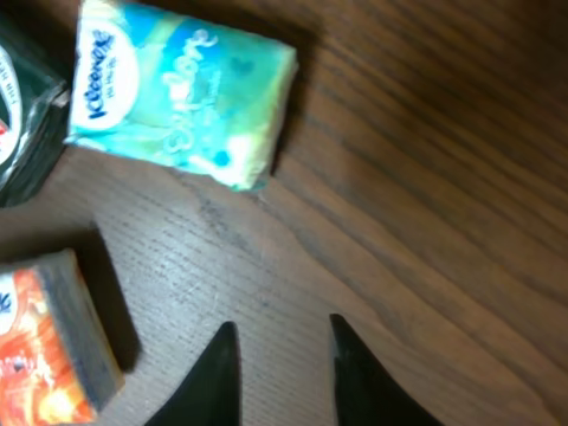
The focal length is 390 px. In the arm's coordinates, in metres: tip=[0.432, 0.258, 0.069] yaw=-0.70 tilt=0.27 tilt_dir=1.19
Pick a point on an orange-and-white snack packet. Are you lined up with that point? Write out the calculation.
Orange-and-white snack packet: at (18, 309)
Where the gripper would land: (289, 260)
Offset right in the picture ≈ -0.110 m
Offset up in the picture ≈ -0.017 m
Picture right, in the arm's axes = (cos(yaw), sin(yaw)) = (cos(-0.70), sin(-0.70)) = (0.765, -0.644)
Picture up, in the arm's axes = (-sin(yaw), cos(yaw)) = (0.644, 0.765)
Move = offset right × picture right + offset up × picture up = -0.110 × (0.765, -0.644) + (-0.017) × (0.644, 0.765) = (-0.095, 0.058) m
New position = tip + move = (0.432, 0.258) + (-0.095, 0.058) = (0.337, 0.316) m
Distance to move = √((-0.095)² + 0.058²) = 0.111 m
Lined up (within 0.02 m)? 0.111 ≥ 0.02, so no
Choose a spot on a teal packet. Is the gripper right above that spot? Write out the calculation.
Teal packet: at (184, 81)
Where the gripper would land: (289, 260)
Offset right in the picture ≈ -0.034 m
Offset up in the picture ≈ 0.070 m
Picture right, in the arm's axes = (cos(yaw), sin(yaw)) = (cos(-0.70), sin(-0.70)) = (0.765, -0.644)
Picture up, in the arm's axes = (-sin(yaw), cos(yaw)) = (0.644, 0.765)
Move = offset right × picture right + offset up × picture up = -0.034 × (0.765, -0.644) + 0.070 × (0.644, 0.765) = (0.019, 0.075) m
New position = tip + move = (0.432, 0.258) + (0.019, 0.075) = (0.451, 0.333) m
Distance to move = √(0.019² + 0.075²) = 0.077 m
Lined up (within 0.02 m)? 0.077 ≥ 0.02, so no
